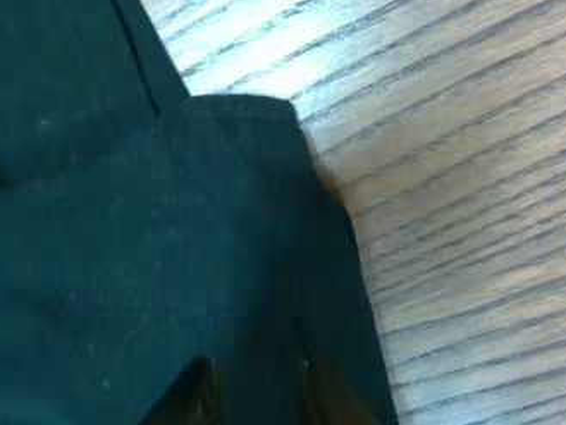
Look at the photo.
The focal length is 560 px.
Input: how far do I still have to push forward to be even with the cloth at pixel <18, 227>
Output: 86 millimetres.
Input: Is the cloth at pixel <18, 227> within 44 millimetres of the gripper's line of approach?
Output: No.
